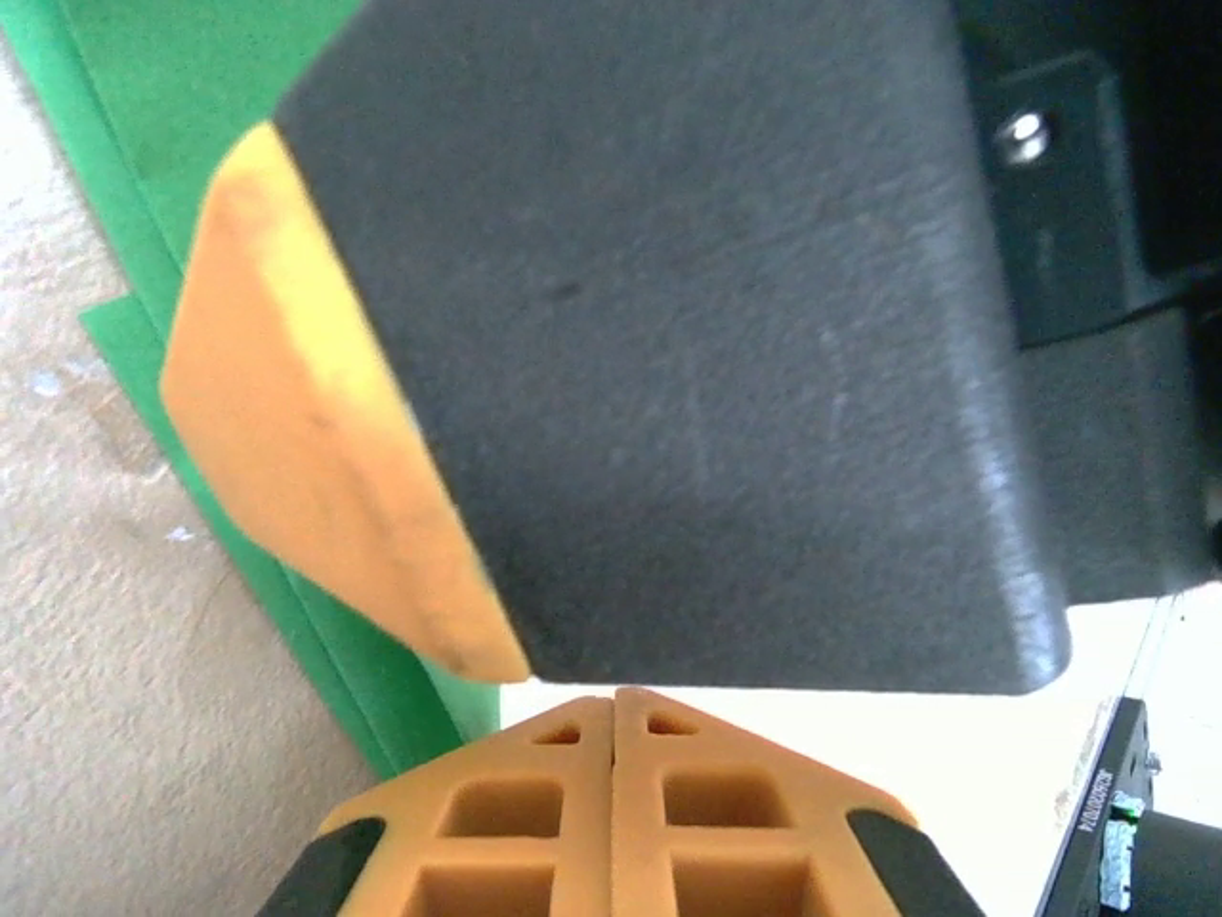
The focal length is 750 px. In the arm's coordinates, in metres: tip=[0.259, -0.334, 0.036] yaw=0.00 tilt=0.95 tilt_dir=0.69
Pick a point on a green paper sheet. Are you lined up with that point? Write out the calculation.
Green paper sheet: at (149, 86)
Going straight down, the gripper lands at: (513, 700)
Offset right in the image ≈ -0.051 m
Offset up in the image ≈ 0.070 m
Image right, in the arm's axes = (cos(yaw), sin(yaw)) = (cos(0.00), sin(0.00)) = (1.000, 0.000)
Image up, in the arm's axes = (-sin(yaw), cos(yaw)) = (0.000, 1.000)
Move = offset right · image right + offset up · image up = -0.051 · (1.000, 0.000) + 0.070 · (0.000, 1.000) = (-0.051, 0.070) m
Target = tip + move = (0.259, -0.334) + (-0.051, 0.070) = (0.208, -0.264) m
Distance to move = √((-0.051)² + 0.070²) = 0.087 m
Lined up (within 0.02 m)? 0.087 ≥ 0.02, so no
